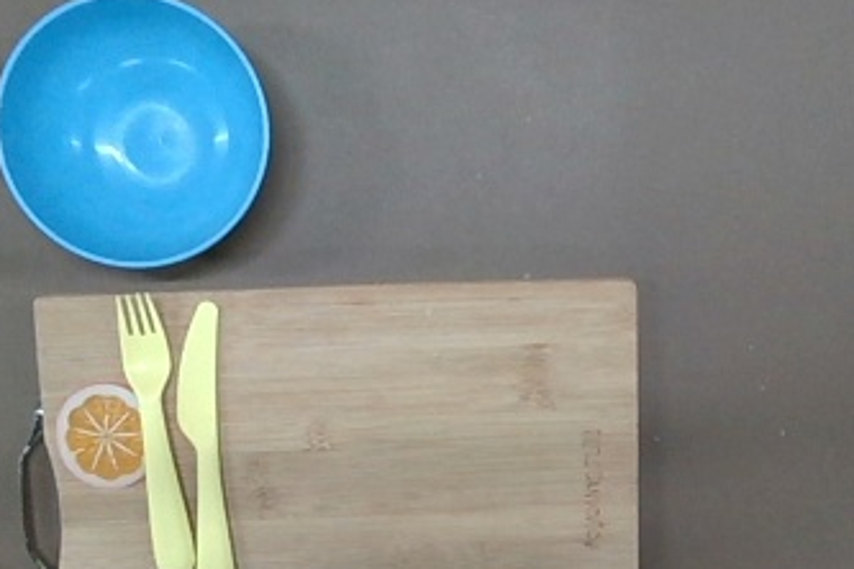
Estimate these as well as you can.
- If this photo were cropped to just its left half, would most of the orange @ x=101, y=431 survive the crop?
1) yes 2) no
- 1
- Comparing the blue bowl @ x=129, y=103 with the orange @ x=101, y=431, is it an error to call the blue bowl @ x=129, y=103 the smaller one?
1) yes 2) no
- 1
